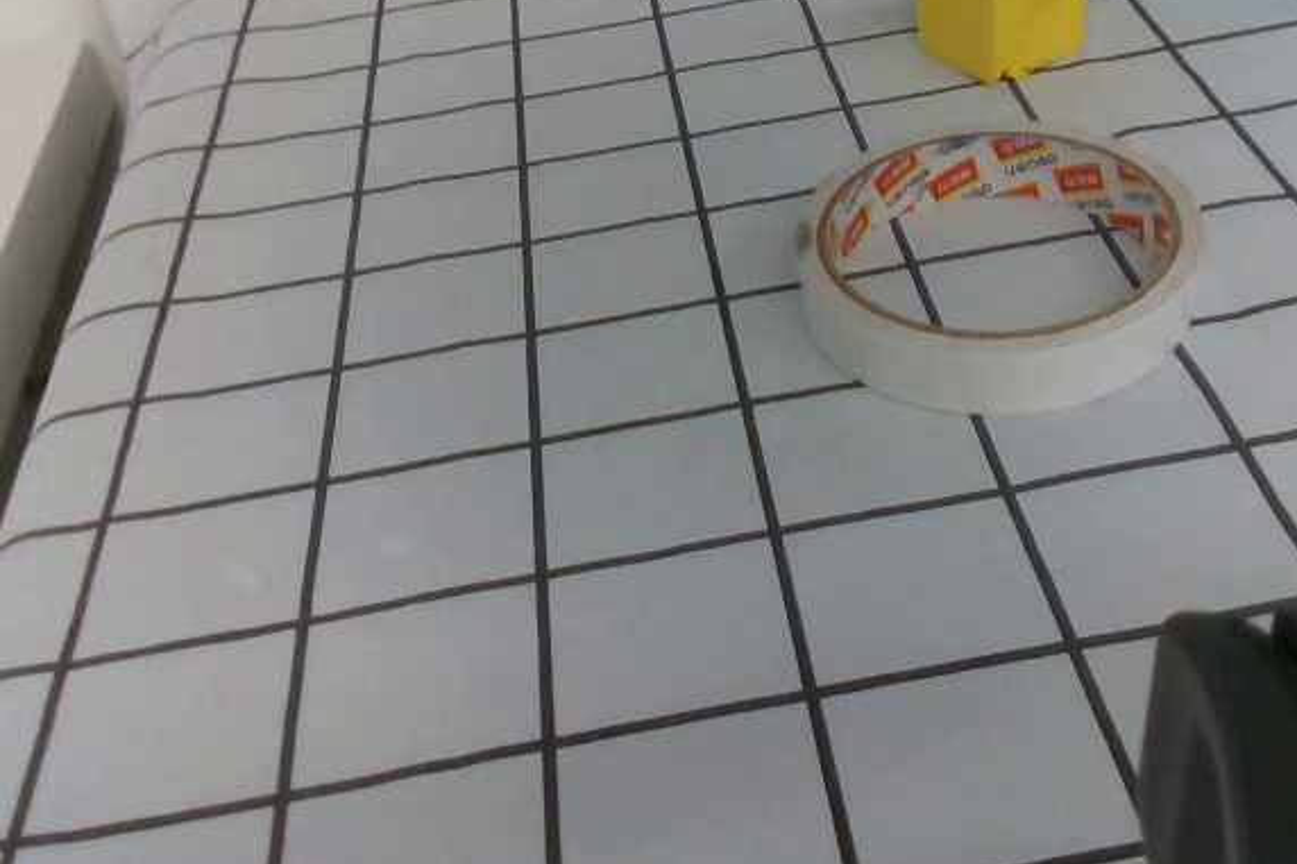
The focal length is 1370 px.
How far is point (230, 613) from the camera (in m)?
0.296
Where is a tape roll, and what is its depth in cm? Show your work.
Location: (1066, 363)
Endpoints: (804, 294), (1203, 244)
Span in pixels = √((1203 − 804)² + (294 − 244)²) = 402 px
Real span ≈ 9.3 cm
Depth = focal length × real span ÷ span in pixels = 1370 × 9.3 ÷ 402 = 31.7 cm
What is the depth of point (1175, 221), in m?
0.332
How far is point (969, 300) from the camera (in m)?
0.346
